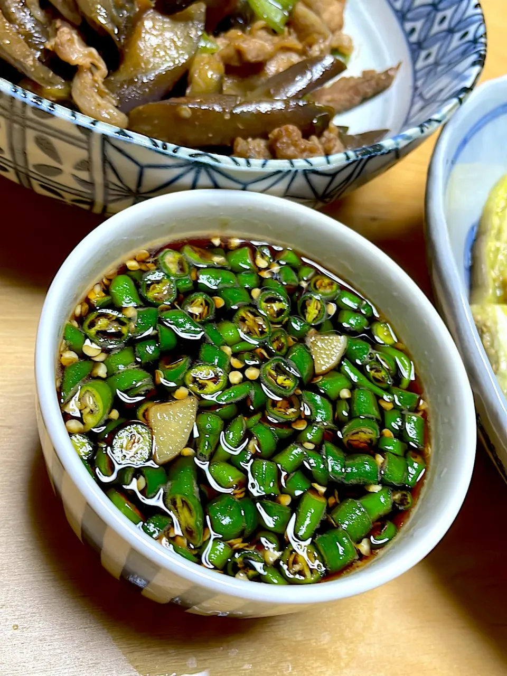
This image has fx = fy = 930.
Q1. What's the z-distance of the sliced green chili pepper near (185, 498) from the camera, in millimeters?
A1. 188 mm.

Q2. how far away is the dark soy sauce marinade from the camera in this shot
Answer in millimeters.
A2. 206 mm.

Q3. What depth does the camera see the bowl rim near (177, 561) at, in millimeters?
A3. 164 mm.

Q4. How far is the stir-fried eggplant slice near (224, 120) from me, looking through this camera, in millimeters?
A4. 229 mm.

